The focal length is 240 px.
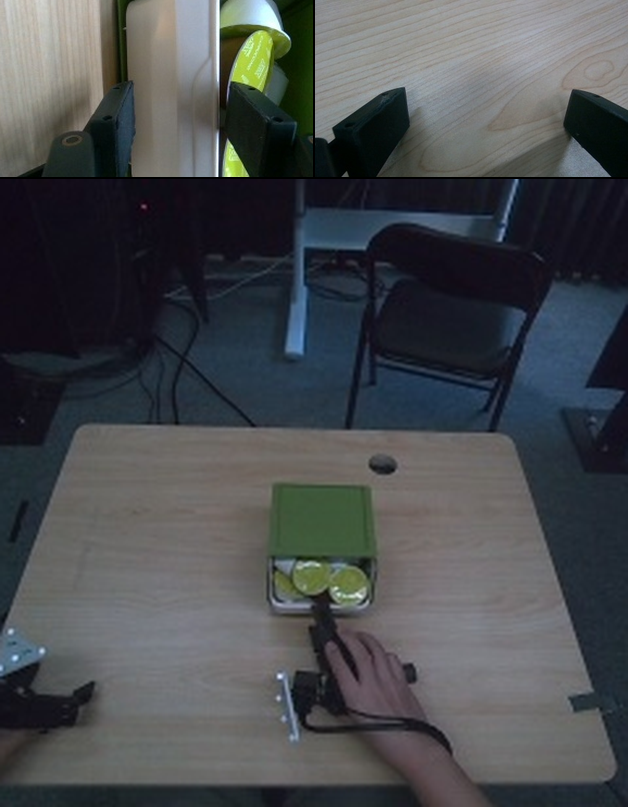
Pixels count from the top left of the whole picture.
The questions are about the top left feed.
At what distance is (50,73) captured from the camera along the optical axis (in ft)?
0.298

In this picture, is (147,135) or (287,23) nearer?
(147,135)

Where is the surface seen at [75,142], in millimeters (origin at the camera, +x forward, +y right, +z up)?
(63, -22, -15)

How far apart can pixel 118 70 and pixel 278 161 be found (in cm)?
11.0

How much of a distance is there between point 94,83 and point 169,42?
0.045 m

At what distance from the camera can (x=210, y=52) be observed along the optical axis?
102mm

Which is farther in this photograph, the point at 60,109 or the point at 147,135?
the point at 147,135

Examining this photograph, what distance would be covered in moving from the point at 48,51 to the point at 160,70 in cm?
5.9

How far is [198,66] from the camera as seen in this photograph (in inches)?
4.11

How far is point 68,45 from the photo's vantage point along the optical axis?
102 mm

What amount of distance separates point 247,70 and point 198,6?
0.152 feet

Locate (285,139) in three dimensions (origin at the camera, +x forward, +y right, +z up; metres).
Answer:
(0.068, 0.037, -0.015)

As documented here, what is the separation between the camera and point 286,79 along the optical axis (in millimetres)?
162

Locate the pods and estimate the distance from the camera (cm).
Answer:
(247, 68), 12.6 cm

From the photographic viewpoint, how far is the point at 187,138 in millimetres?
108

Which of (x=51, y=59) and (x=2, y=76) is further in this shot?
(x=51, y=59)

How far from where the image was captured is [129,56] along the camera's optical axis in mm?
146

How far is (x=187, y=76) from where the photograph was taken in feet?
0.348
